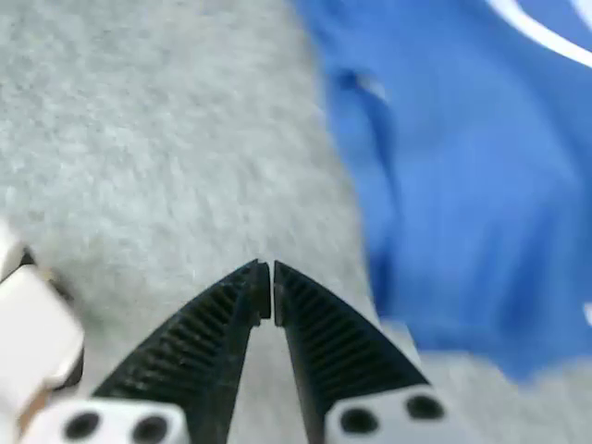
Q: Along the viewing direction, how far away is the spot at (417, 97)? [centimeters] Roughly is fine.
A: 15 cm
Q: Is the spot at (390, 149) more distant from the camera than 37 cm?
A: no
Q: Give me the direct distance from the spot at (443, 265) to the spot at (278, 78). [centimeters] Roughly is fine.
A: 10 cm
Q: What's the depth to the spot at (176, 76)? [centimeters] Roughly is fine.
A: 15 cm
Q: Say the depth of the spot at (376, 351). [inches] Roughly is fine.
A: 4 in
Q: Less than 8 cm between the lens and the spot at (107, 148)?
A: no
